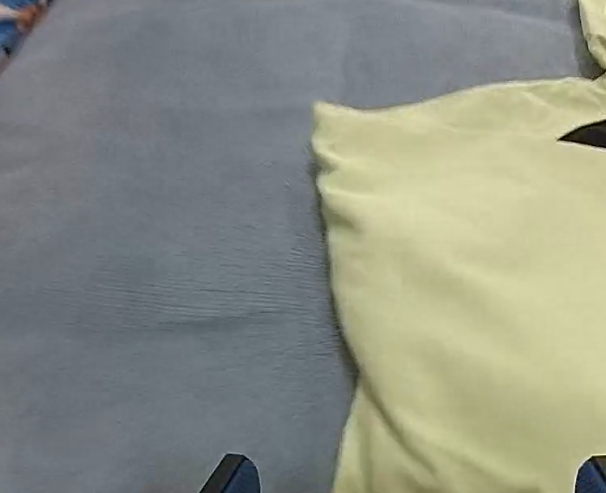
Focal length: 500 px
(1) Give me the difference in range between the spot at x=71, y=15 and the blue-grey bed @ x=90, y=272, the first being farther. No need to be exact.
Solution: approximately 227mm
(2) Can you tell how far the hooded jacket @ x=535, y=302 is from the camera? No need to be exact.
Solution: approximately 177mm
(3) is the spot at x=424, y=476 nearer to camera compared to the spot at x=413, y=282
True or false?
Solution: true
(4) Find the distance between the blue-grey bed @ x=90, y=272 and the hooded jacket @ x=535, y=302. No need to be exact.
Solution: approximately 206mm
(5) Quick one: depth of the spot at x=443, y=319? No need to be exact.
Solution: approximately 178mm
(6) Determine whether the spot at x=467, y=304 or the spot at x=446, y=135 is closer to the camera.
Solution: the spot at x=467, y=304
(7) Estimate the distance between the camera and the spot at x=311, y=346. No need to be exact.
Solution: approximately 195mm
